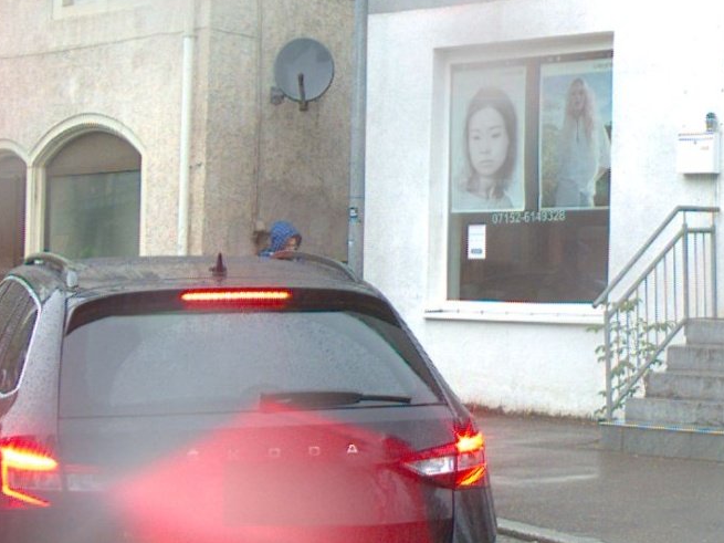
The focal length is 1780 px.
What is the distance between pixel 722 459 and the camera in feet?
40.8

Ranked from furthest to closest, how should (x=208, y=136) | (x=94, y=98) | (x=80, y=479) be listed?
(x=94, y=98), (x=208, y=136), (x=80, y=479)

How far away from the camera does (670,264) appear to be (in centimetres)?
1489

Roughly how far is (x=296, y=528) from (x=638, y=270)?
33.3ft

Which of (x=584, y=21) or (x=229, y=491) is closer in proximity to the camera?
(x=229, y=491)

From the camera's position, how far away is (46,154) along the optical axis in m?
21.8

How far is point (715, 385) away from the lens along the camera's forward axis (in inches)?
522

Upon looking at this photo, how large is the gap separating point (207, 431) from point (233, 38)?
14413mm

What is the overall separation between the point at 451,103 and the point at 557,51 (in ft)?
4.47

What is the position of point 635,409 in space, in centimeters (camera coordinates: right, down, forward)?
(207, 100, 1345)

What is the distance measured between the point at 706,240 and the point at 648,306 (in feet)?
2.54

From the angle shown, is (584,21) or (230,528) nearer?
(230,528)

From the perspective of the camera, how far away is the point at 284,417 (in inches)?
213

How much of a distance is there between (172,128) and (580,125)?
18.6ft

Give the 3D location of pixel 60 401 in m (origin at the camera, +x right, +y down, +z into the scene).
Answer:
(-0.88, 0.37, 5.33)

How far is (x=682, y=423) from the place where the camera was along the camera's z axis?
13.0 m

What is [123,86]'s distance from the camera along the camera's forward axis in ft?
67.3

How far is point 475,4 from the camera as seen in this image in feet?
54.3

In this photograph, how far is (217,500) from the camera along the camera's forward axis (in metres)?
5.39

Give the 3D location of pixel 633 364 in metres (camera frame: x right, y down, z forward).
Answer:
(2.32, 0.75, 15.12)

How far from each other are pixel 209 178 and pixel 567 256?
397 centimetres

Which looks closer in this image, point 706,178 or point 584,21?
point 706,178

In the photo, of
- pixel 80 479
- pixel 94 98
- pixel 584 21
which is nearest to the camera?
pixel 80 479
